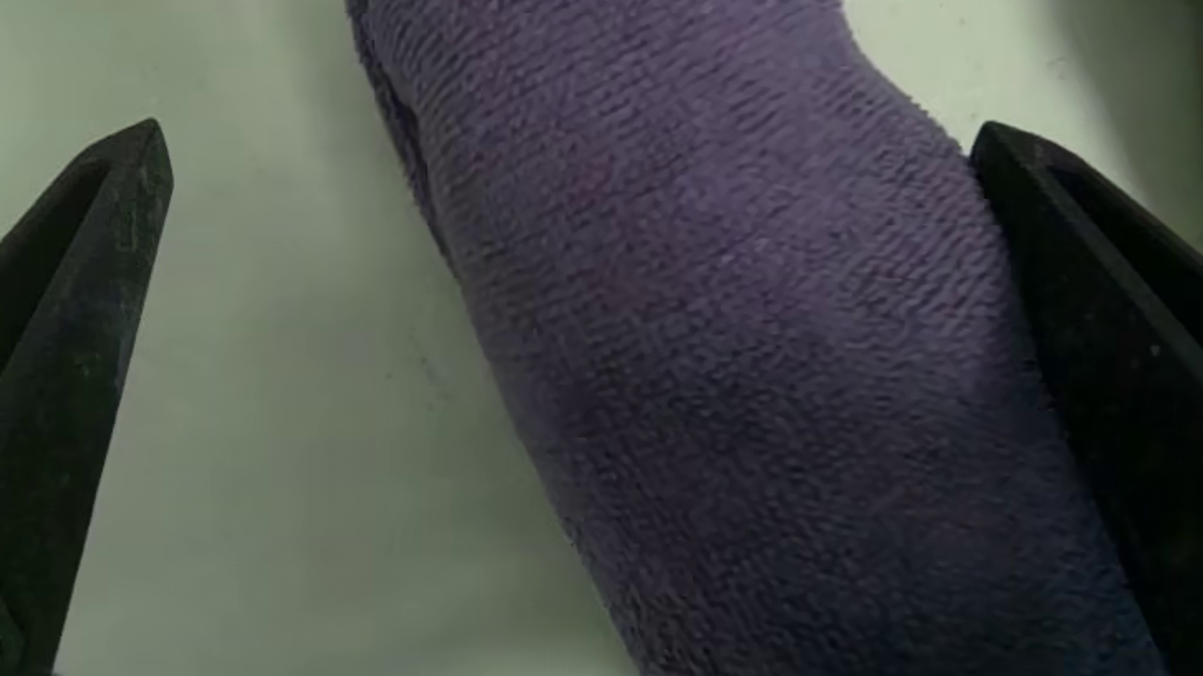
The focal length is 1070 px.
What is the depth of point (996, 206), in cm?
11.0
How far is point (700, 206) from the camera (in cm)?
9.9
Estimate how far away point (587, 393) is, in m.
0.102
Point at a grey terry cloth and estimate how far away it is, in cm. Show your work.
Location: (705, 207)
Edge pixels: (506, 398), (976, 191)
Apparent size = √((976 - 506)² + (398 - 191)²) = 514 px
Real size ≈ 5.2 cm
Depth = focal length · real size / apparent size = 1070 · 5.2 / 514 = 10.8 cm
